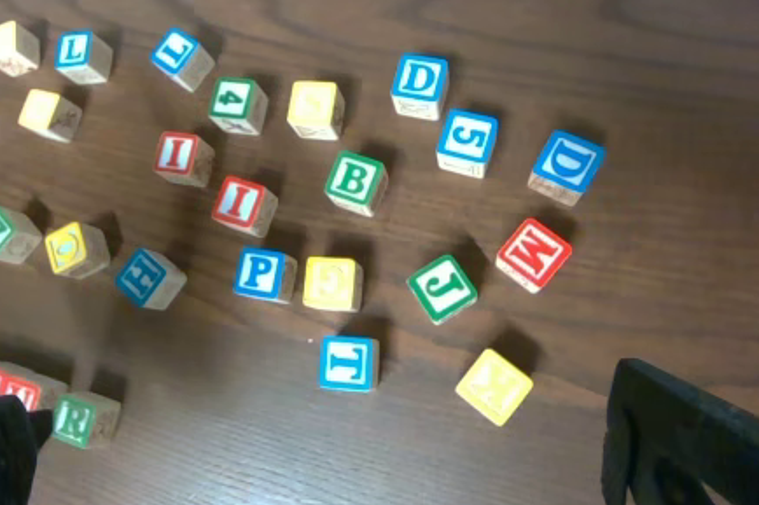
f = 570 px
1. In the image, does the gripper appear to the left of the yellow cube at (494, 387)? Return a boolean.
True
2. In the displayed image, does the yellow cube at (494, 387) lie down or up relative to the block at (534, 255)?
Down.
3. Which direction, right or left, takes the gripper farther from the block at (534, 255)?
Left.
